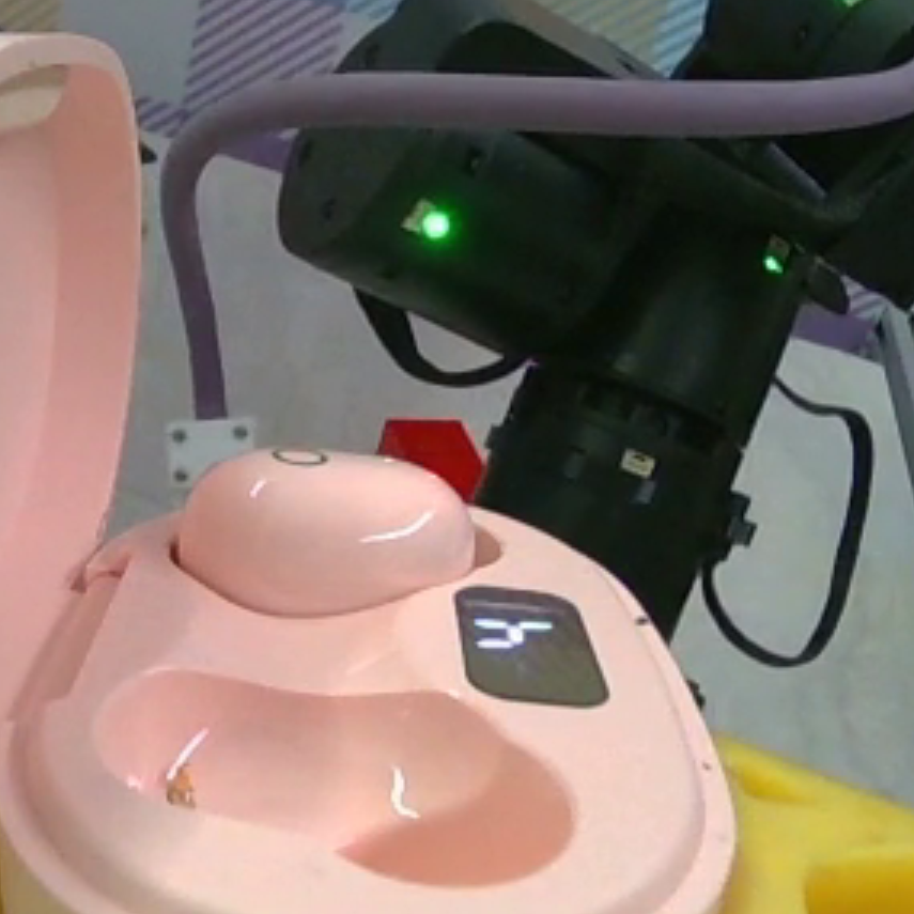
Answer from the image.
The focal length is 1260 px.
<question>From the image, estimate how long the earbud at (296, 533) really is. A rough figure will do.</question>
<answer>2 centimetres</answer>
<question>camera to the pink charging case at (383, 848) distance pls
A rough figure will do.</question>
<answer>7 centimetres</answer>
